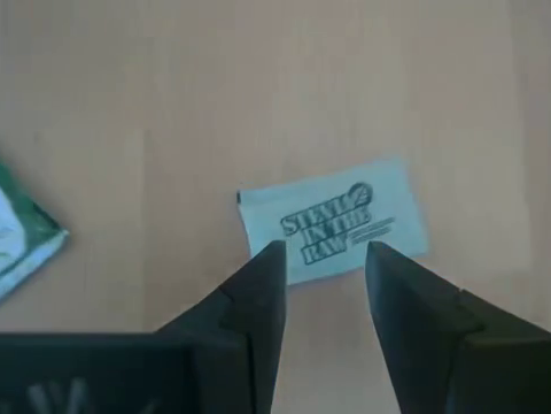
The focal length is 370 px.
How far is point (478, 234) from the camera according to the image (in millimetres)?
126

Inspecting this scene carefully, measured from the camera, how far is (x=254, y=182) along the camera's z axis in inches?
4.73

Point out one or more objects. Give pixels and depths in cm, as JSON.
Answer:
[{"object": "pale green packet", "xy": [333, 222], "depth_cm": 12.1}]

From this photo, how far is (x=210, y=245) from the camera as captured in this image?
116 mm

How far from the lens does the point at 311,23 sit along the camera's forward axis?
0.129 m

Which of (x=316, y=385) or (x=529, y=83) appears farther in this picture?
(x=529, y=83)

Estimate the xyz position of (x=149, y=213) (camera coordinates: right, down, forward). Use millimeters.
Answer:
(-38, 2, 115)

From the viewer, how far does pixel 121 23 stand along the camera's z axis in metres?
0.122

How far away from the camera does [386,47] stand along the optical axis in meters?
0.131

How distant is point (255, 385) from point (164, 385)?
0.036 m

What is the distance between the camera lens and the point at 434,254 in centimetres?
12.4

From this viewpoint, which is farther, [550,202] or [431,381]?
[550,202]

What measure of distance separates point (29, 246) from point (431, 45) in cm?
14.9

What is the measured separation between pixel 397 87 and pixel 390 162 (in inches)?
1.08

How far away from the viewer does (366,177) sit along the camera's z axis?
0.124 metres

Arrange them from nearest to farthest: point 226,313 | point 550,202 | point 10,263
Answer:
1. point 226,313
2. point 10,263
3. point 550,202

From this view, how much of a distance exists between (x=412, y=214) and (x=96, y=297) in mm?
103

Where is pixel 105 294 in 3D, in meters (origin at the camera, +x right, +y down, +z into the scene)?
(-0.050, 0.026, 0.111)
